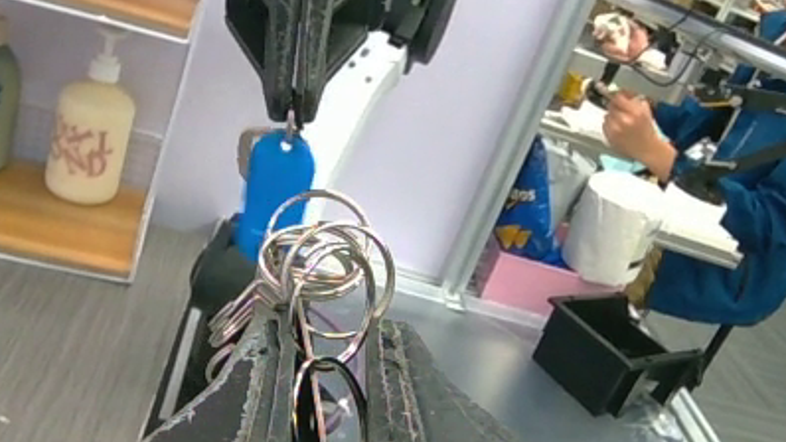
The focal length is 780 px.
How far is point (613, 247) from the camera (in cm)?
92.9
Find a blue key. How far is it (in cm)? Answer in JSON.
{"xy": [281, 162], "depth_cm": 24.1}
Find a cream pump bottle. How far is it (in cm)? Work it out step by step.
Pixel: (97, 109)
Edges: (58, 109), (132, 125)
Size in pixels = √((132 − 58)² + (125 − 109)²) = 76 px
Physical size ≈ 7.4 cm
Depth = focal length × physical size / size in pixels = 780 × 7.4 / 76 = 75.9 cm
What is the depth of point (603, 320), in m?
0.882
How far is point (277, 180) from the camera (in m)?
0.243
